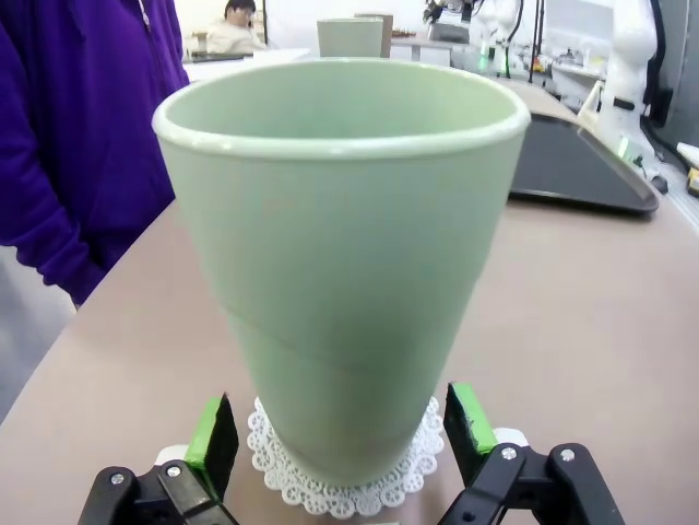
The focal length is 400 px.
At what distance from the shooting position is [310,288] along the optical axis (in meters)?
0.070

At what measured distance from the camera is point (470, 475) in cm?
10.9

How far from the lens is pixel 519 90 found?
0.814 meters

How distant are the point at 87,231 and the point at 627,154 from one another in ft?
3.654

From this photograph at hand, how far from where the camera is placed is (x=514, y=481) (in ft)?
0.277

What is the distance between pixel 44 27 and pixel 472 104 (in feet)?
1.680

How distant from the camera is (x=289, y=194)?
0.060 metres

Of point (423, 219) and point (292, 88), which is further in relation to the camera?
point (292, 88)

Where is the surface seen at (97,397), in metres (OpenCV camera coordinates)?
(-0.151, 0.079, 0.198)

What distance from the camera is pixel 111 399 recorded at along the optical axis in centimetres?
19.8

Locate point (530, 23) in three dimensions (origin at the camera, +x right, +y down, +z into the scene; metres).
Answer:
(1.174, -1.562, 2.012)

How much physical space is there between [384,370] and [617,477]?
0.169m

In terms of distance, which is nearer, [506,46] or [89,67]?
[89,67]

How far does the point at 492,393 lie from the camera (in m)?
0.204

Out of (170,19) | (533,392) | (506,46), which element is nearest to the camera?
(533,392)

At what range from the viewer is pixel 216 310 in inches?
10.18

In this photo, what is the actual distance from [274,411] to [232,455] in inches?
1.01

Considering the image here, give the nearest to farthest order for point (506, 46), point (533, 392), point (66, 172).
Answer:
point (533, 392) → point (66, 172) → point (506, 46)

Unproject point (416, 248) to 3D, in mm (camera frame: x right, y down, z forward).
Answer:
(12, -3, 70)

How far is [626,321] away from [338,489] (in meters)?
0.233

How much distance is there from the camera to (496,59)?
2034 mm

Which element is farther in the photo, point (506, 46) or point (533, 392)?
point (506, 46)

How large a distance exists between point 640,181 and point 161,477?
56.0cm
